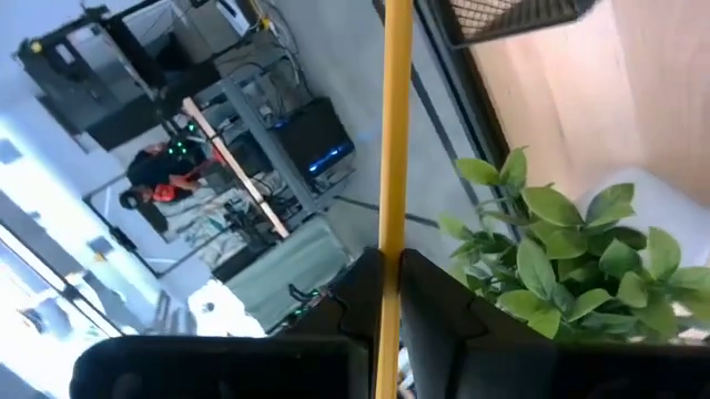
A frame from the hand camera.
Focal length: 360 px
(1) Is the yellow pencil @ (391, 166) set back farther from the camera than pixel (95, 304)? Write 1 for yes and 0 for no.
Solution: 0
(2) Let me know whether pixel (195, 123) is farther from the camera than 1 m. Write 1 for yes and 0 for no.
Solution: 1
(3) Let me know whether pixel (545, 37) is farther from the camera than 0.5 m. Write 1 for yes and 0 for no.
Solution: 0
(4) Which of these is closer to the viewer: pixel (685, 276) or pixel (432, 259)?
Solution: pixel (685, 276)
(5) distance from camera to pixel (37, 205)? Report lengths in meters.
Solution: 3.09 m
